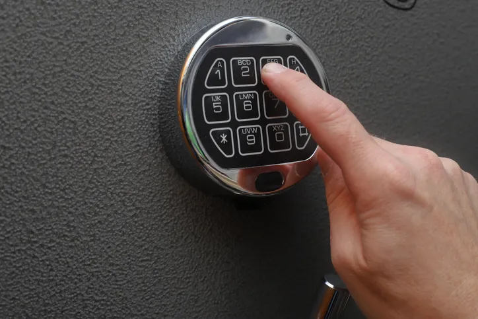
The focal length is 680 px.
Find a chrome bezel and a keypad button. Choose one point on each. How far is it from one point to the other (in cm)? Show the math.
Chrome bezel: pixel (185, 86), depth ≈ 33.4 cm
Keypad button: pixel (216, 107), depth ≈ 33.7 cm
Difference across the image ≈ 1.8 cm
Depth difference = 33.7 - 33.4 = 0.3 cm
Distance = √(difference across the image² + depth difference²) = √(1.8² + 0.3²) = 1.8 cm
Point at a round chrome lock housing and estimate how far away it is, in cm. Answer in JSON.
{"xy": [245, 106], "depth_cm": 34.3}
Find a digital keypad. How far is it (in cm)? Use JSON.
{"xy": [249, 108], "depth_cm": 34.4}
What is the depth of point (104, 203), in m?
0.338
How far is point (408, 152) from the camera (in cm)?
34.4
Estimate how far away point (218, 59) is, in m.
0.339
